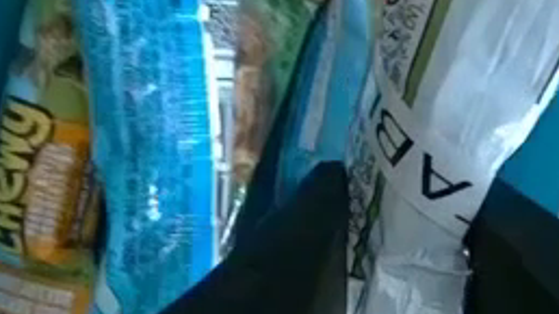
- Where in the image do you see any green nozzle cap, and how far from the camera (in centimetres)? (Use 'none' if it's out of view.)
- none
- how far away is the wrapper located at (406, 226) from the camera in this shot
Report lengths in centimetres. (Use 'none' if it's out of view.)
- 8.9 cm
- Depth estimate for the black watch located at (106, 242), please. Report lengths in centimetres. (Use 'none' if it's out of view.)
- none
